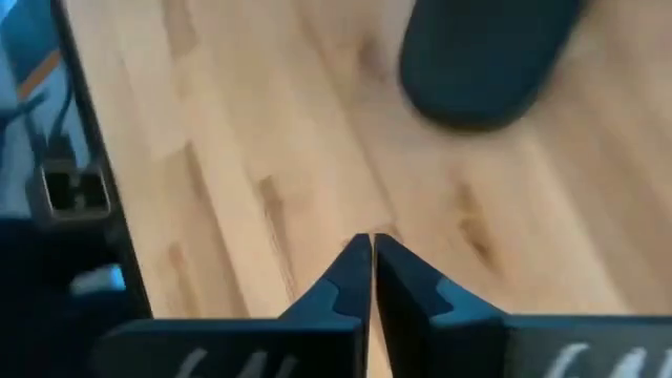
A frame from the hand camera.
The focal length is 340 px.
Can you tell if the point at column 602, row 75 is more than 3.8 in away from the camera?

yes

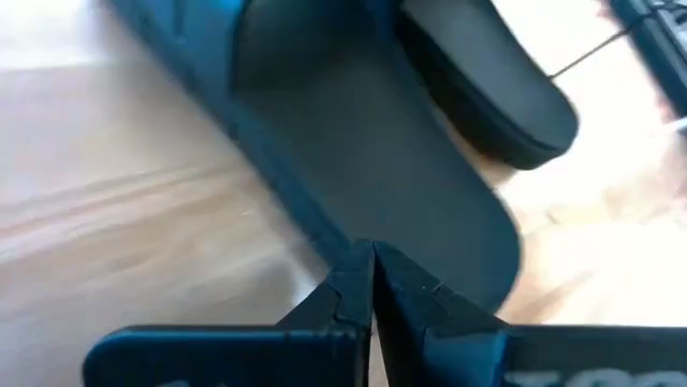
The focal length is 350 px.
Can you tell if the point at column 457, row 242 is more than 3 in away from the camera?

yes

